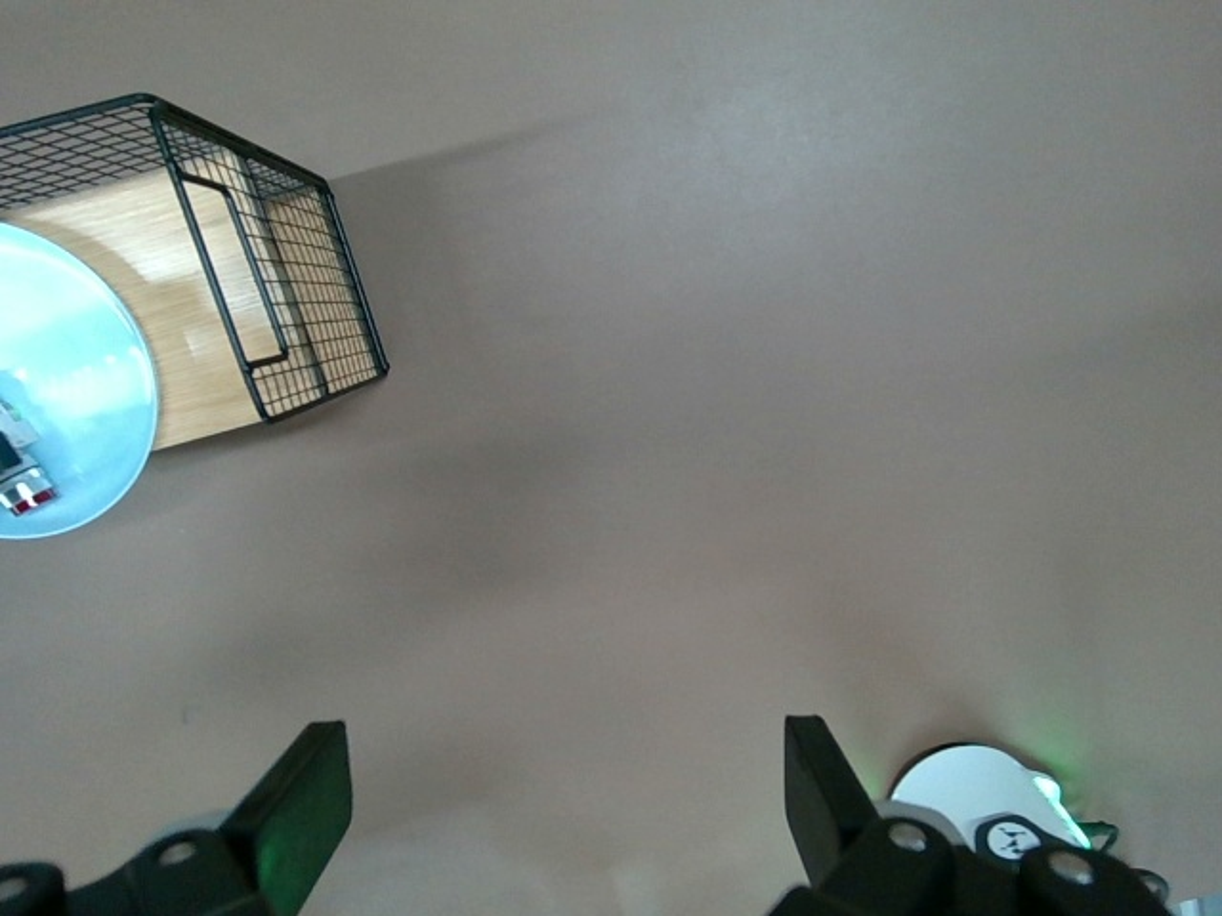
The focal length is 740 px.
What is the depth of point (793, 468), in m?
0.644
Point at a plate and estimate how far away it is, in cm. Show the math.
Location: (79, 376)
Edge pixels: (79, 262), (79, 525)
Span in the image = 525 - 262 = 263 px
Real span ≈ 15.6 cm
Depth = focal length * real span / span in the image = 740 * 15.6 / 263 = 43.9 cm
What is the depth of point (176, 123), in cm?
35.3
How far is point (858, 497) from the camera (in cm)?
65.2
